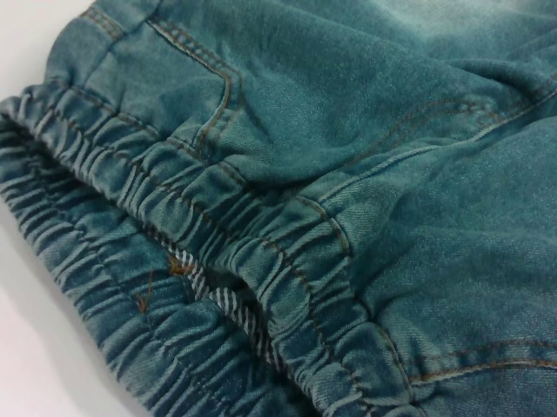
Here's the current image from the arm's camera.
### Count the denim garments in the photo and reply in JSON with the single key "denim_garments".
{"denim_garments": 1}

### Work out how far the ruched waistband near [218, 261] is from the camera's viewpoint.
212 mm.

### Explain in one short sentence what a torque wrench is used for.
A torque wrench is used to tighten a bolt or nut to a specific torque.

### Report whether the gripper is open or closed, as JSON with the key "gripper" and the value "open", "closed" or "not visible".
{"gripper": "not visible"}

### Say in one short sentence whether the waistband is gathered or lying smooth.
The waistband is gathered into many small folds.

